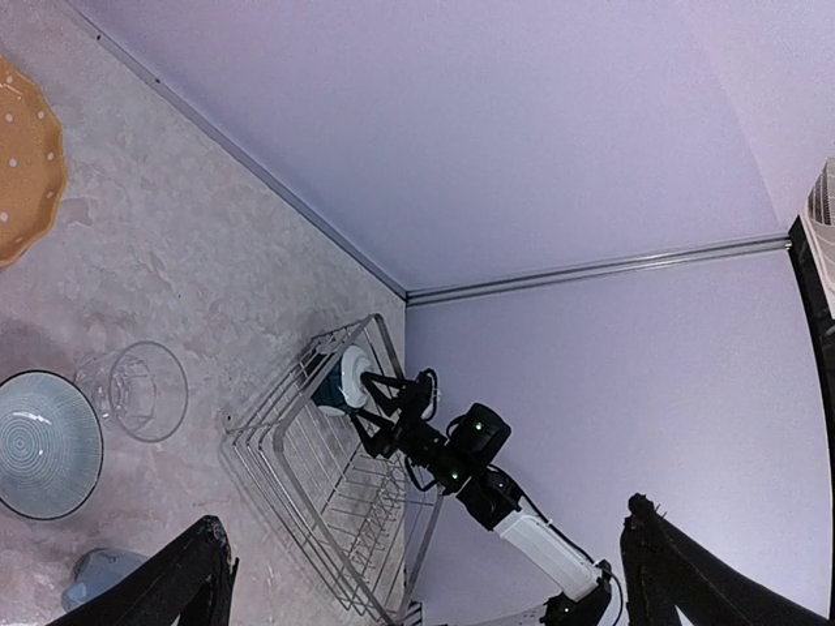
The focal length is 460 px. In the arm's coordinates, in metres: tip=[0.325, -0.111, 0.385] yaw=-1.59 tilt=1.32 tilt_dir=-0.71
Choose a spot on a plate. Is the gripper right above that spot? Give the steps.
Plate: pixel (33, 168)
Going straight down, the gripper lands: left of the picture
Offset right in the picture: about -0.029 m, ignoring height (the point only appears right of the landing spot because of the viewpoint)
Offset up in the picture: about 0.233 m
Picture right, in the arm's axes = (cos(yaw), sin(yaw)) = (cos(-1.59), sin(-1.59)) = (-0.019, -1.000)
Picture up, in the arm's axes = (-sin(yaw), cos(yaw)) = (1.000, -0.019)
Move = offset right * picture right + offset up * picture up = -0.029 * (-0.019, -1.000) + 0.233 * (1.000, -0.019) = (0.234, 0.025) m
New position = tip + move = (0.325, -0.111) + (0.234, 0.025) = (0.559, -0.086) m
Distance to move = sqrt(0.234^2 + 0.025^2) = 0.235 m
Lined up (within 0.02 m)? 0.235 >= 0.02, so no
